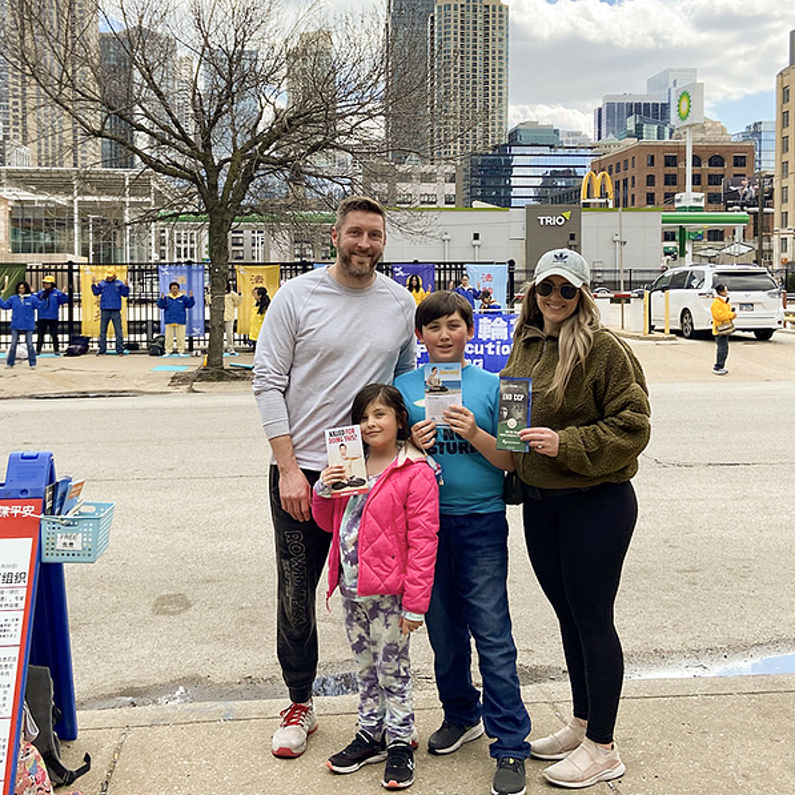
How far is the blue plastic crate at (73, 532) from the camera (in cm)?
298.2
